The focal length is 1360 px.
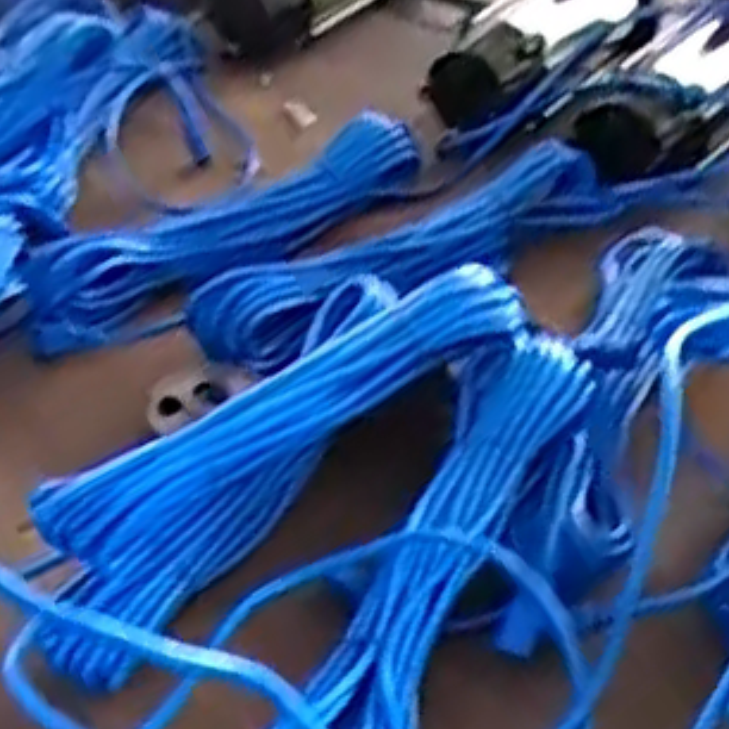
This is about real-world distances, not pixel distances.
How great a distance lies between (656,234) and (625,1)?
36.7cm

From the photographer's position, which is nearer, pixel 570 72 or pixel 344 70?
pixel 570 72

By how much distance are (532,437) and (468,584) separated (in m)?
0.106

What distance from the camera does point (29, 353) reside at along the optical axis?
1.008 metres

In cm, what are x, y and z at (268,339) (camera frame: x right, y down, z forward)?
(-7.1, -1.8, 100.3)

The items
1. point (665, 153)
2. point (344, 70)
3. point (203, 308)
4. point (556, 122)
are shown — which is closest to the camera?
point (203, 308)

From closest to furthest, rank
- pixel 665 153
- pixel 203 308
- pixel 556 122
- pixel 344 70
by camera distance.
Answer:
pixel 203 308, pixel 665 153, pixel 556 122, pixel 344 70

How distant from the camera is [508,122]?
122.5cm

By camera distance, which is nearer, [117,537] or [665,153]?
[117,537]

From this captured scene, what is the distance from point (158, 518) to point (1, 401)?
0.248 metres

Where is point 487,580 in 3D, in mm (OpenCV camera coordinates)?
(73, 129, 821)

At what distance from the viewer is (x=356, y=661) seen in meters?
0.738

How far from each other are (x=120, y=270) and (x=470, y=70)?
39.6cm

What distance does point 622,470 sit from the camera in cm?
87.5

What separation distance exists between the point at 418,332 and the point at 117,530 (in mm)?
240

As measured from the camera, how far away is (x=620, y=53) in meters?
1.288

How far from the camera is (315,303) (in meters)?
1.003

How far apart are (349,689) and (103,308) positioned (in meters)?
0.427

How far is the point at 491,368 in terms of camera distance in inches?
35.64

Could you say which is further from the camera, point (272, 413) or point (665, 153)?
point (665, 153)

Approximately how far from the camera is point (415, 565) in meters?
0.776

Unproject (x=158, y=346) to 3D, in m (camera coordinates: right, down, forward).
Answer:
(-0.155, -0.014, 1.026)

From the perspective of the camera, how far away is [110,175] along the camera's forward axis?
119.9 centimetres
